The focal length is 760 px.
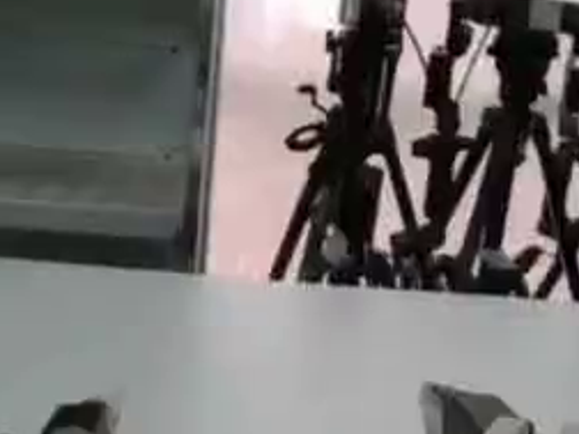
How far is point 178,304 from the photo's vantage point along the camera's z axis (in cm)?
55.6

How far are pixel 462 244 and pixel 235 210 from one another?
0.474 metres

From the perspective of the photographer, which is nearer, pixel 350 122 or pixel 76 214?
pixel 76 214

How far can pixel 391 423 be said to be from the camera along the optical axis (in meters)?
0.413

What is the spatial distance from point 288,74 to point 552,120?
1.619 feet

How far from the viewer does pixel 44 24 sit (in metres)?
1.346

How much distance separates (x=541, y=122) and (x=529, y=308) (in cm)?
70.1

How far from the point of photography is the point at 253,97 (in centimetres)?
147.6

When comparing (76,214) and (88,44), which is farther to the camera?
(88,44)

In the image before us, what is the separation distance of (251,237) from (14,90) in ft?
1.732

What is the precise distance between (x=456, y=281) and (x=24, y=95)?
827mm

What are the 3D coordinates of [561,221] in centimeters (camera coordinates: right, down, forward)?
(46.0, 0.9, 130.7)

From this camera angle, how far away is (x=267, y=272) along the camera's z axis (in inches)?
61.19

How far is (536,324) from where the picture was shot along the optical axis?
593mm

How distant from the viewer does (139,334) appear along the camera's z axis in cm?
49.6

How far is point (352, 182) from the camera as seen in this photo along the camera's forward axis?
43.57 inches

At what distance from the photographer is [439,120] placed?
1.197m

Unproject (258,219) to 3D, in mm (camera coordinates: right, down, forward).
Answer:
(-64, 6, 1531)

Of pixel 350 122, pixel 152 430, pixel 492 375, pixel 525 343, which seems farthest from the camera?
pixel 350 122

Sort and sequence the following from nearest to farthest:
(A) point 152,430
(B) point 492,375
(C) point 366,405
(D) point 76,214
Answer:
1. (A) point 152,430
2. (C) point 366,405
3. (B) point 492,375
4. (D) point 76,214

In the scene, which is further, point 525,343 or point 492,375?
point 525,343

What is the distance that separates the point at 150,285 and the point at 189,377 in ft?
0.534

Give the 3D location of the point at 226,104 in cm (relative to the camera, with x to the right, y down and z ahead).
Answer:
(-12.4, -21.6, 148.0)
